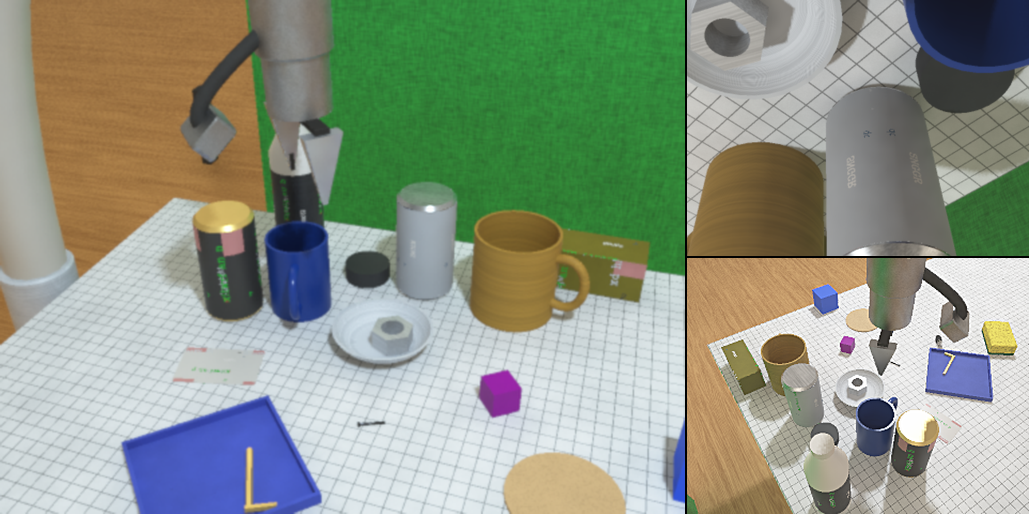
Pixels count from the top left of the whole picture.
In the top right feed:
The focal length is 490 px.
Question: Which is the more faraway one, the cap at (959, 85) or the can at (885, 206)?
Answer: cap

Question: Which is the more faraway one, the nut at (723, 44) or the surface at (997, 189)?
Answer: surface at (997, 189)

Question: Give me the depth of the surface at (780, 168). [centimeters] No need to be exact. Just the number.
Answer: 33

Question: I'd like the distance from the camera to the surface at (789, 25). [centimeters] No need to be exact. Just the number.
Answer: 27

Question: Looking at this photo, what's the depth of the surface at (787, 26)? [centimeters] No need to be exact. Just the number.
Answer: 27

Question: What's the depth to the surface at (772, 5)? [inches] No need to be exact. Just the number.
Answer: 10

